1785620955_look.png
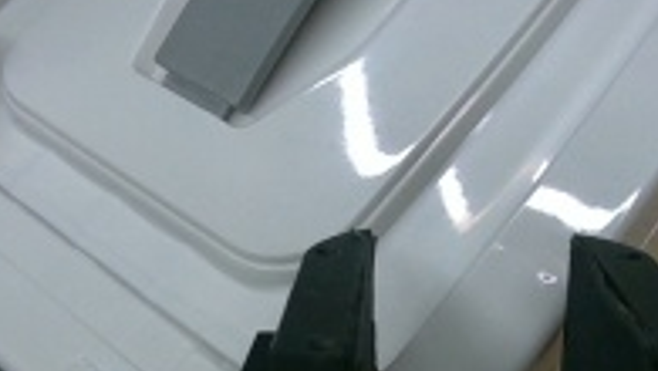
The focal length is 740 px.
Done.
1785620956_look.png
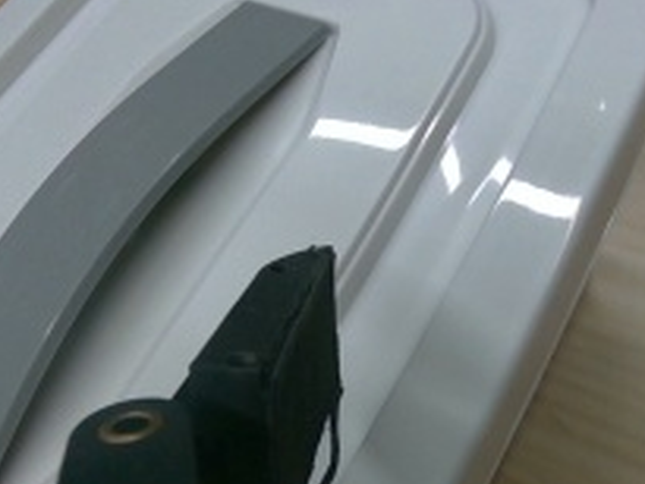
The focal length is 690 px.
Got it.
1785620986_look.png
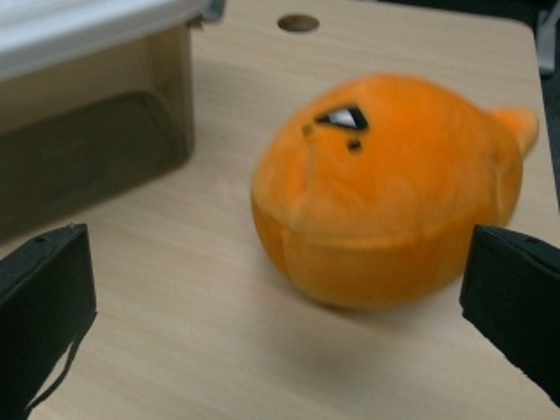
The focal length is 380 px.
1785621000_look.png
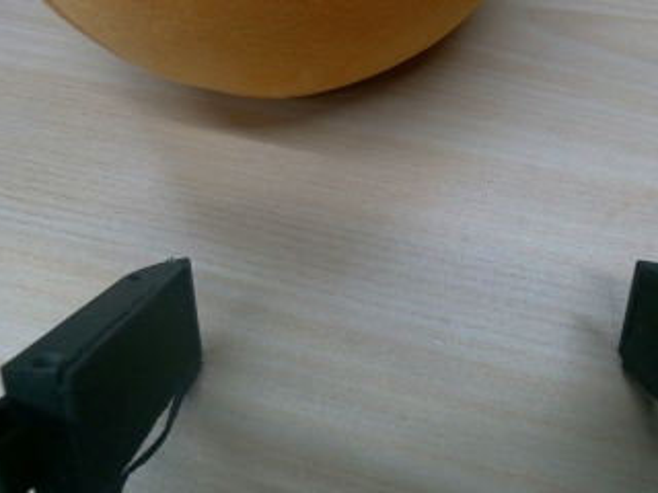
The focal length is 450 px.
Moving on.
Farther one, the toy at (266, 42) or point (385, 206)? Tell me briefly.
Point (385, 206) is further away.
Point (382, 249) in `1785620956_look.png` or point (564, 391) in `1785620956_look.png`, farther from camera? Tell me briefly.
The farther one is point (564, 391) in `1785620956_look.png`.
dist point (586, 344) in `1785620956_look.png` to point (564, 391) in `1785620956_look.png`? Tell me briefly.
Close to 19 millimeters.
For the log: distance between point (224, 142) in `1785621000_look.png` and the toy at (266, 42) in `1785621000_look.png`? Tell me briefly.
~42 millimeters
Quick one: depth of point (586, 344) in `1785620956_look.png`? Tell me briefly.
The depth is 233 millimeters.
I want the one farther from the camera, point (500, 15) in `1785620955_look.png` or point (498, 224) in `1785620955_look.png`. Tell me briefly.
The more distant is point (500, 15) in `1785620955_look.png`.
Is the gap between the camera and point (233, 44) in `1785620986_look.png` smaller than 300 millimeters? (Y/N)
N
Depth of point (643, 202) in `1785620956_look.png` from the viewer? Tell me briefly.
Approximately 250 millimeters.
